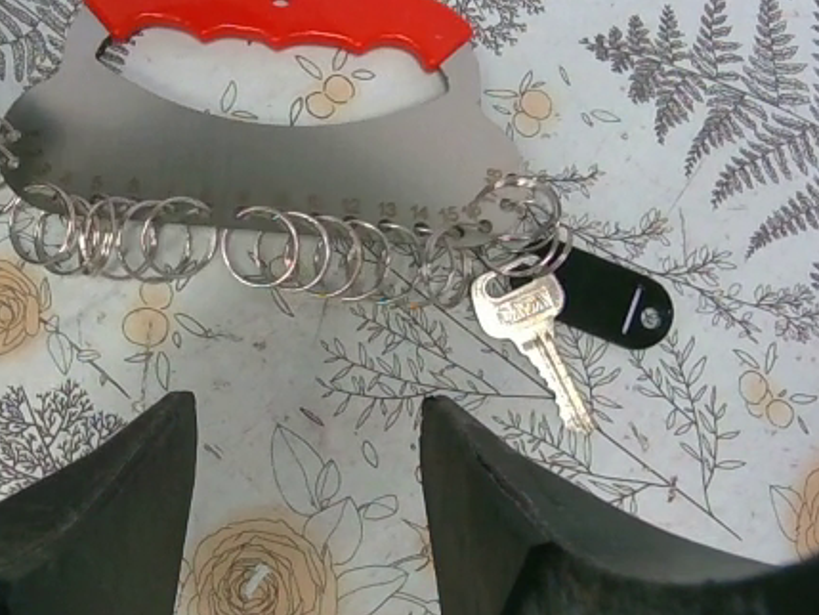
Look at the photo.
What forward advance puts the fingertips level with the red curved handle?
roughly 5.6 inches
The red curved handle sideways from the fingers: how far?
left by 0.4 inches
